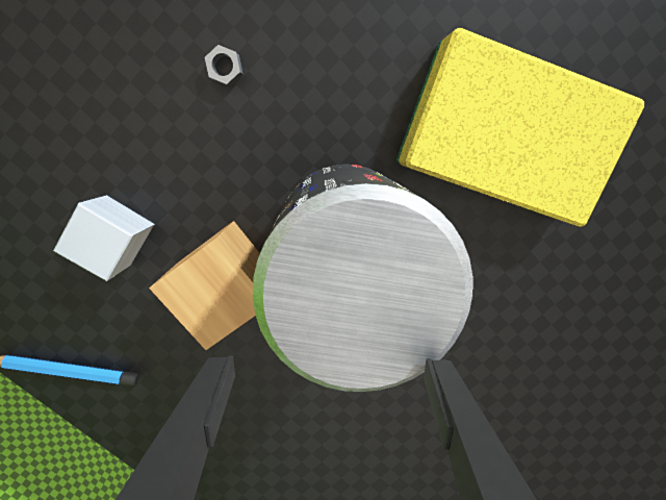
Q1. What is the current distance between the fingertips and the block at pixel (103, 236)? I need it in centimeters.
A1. 14.1 cm

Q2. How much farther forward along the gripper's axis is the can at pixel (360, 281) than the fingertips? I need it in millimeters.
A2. 6 mm

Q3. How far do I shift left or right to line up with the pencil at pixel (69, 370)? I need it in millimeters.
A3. left 160 mm

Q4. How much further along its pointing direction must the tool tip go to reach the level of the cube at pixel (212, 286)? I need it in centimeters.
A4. 6.7 cm

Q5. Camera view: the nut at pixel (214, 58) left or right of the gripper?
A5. left

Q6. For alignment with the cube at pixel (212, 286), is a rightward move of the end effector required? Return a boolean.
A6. false

